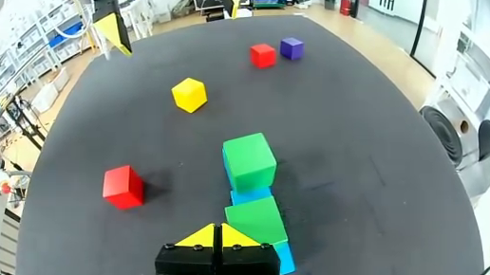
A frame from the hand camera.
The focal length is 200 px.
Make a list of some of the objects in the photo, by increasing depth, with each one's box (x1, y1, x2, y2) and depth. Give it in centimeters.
- green cube: [225, 196, 288, 245], 10.8 cm
- green cube: [222, 133, 276, 193], 13.2 cm
- blue cube: [231, 187, 272, 205], 14.8 cm
- red cube: [103, 166, 143, 210], 16.4 cm
- yellow cube: [172, 78, 207, 113], 23.9 cm
- red cube: [251, 44, 276, 68], 28.6 cm
- purple cube: [280, 38, 304, 60], 29.8 cm

